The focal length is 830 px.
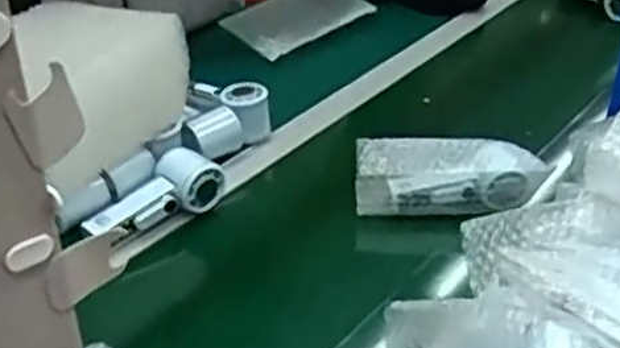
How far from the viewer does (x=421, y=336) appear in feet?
2.247

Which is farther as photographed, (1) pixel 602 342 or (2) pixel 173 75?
(2) pixel 173 75

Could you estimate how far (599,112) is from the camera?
1.119 meters

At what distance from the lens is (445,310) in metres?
0.673

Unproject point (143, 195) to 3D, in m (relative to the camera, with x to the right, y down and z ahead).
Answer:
(-0.176, 0.023, 0.887)

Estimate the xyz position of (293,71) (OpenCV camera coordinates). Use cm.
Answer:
(-2.4, -15.1, 123.1)

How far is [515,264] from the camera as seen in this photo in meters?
0.629

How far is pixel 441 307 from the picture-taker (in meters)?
0.671

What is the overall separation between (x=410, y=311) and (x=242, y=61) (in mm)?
612

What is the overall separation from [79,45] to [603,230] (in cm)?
54.9

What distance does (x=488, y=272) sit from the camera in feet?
2.502

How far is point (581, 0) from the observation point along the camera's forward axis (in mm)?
1298

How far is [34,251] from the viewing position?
288 mm

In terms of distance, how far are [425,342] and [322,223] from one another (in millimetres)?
429

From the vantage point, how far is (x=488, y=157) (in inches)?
35.00

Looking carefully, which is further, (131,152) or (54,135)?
(131,152)

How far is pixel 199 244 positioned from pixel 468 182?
0.305 metres

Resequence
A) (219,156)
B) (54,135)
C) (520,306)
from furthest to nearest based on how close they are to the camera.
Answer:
(219,156) > (520,306) > (54,135)

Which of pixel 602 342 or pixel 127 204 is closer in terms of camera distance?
pixel 602 342

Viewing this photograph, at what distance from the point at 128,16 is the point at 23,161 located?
0.646 metres

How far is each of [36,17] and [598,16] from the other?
865mm

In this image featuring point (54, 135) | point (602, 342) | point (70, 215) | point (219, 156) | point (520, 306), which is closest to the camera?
point (54, 135)

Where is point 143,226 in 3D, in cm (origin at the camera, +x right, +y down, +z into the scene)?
(-17.2, 5.4, 86.7)
